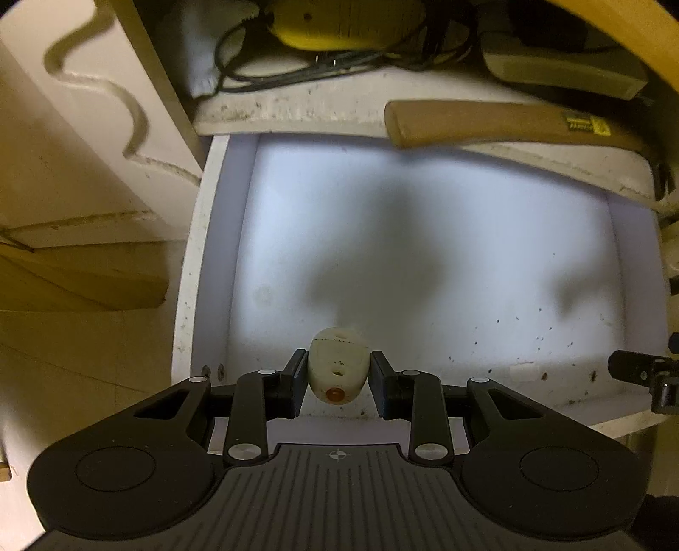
Compare the depth of pixel (579,228) and the open white drawer at (199,271); which is closer to the camera? -> Of the two, pixel (579,228) and the open white drawer at (199,271), the one nearest the camera is the open white drawer at (199,271).
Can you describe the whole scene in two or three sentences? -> A black gripper holds a small, rounded off-white object with an orange spot above a mostly empty white drawer with dark specks in it. Behind the drawer is a worn white surface with a wooden handle, dark cables and a yellow item on it. A white panel with a curved groove stands at the left.
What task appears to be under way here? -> Putting an object into or taking it from a drawer
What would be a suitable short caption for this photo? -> Gripper holding a small object over a drawer
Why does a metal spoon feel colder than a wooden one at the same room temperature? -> Metal conducts heat away from your hand faster than wood does.
